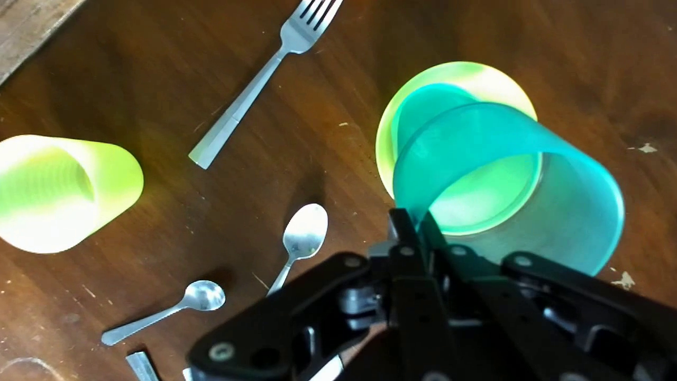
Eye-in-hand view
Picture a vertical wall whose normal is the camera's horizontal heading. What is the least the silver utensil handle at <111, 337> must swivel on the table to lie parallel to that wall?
27°
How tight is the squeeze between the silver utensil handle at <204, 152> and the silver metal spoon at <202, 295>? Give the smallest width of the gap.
3.9 inches
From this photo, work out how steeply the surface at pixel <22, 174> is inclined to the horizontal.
79°
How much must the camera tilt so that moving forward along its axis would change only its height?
10°
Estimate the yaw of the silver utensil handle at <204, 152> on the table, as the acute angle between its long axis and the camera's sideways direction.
48°
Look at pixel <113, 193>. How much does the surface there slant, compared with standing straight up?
5°
